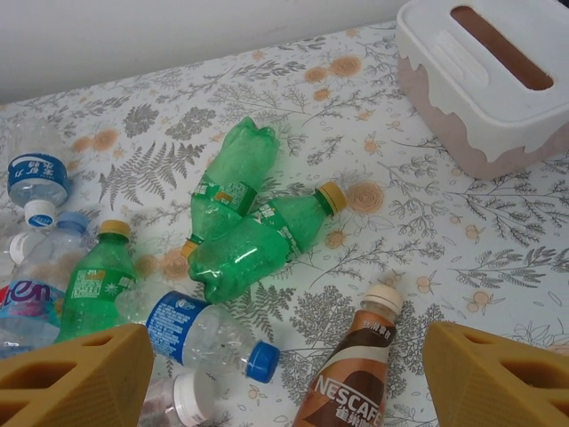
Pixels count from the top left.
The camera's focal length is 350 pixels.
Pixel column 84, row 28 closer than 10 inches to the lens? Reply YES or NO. NO.
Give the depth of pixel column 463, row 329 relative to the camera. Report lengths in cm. About 8.5 centimeters.
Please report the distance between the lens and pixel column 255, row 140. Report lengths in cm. About 36.2 centimeters.
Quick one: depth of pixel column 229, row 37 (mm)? About 562 millimeters.
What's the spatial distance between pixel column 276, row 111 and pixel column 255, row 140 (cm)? About 11.2 centimeters.
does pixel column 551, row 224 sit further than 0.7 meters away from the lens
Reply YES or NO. NO.
